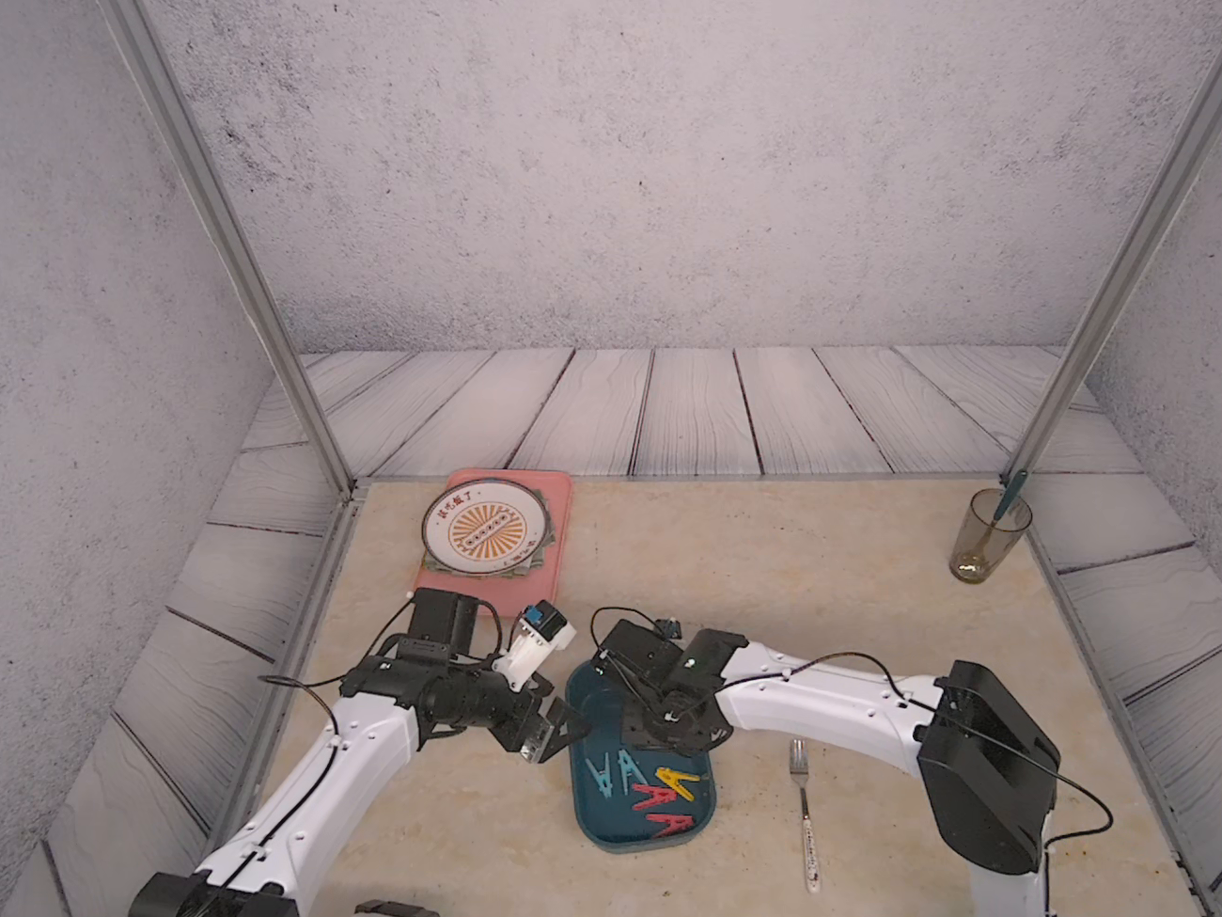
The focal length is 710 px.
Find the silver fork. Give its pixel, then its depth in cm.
(800, 769), 90.5 cm
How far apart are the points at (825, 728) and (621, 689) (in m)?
0.225
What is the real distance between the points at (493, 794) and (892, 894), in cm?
48.6
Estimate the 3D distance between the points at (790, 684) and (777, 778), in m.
0.382
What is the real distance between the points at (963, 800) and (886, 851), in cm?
42.4
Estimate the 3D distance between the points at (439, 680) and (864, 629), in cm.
65.9
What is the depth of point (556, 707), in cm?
72.5
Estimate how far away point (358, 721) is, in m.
0.546
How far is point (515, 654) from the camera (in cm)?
73.7
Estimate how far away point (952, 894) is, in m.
0.809
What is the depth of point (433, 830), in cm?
86.0
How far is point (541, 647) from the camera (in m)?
0.742
